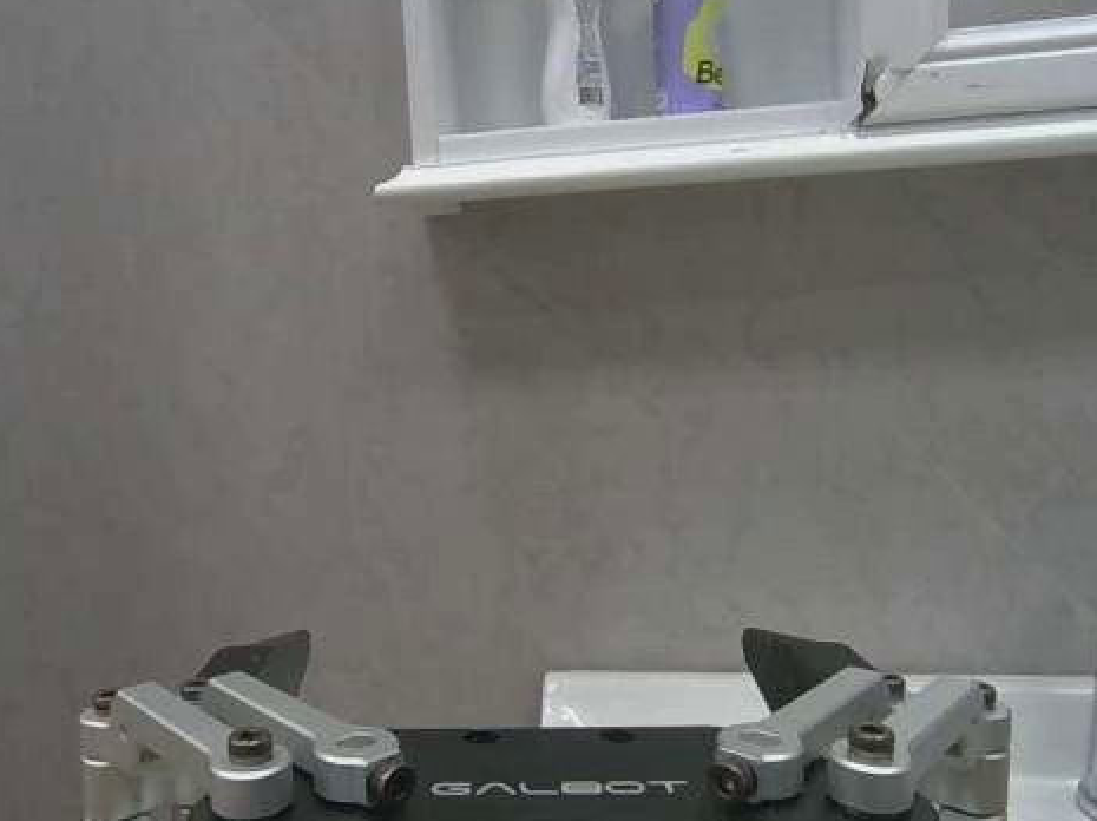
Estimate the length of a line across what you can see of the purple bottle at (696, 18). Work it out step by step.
Real size ≈ 4.3 cm
Edges: (654, 18), (723, 18)
Size in pixels = 723 − 654 = 69 px
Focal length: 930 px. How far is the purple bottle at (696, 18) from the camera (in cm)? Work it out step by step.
Distance = focal length × real size / size in pixels = 930 × 4.3 / 69 = 58.0 cm
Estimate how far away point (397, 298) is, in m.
0.71
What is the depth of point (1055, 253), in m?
0.62
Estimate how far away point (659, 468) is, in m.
0.70
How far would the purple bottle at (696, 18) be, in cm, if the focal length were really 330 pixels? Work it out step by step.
Distance = focal length × real size / size in pixels = 330 × 4.3 / 69 = 20.6 cm
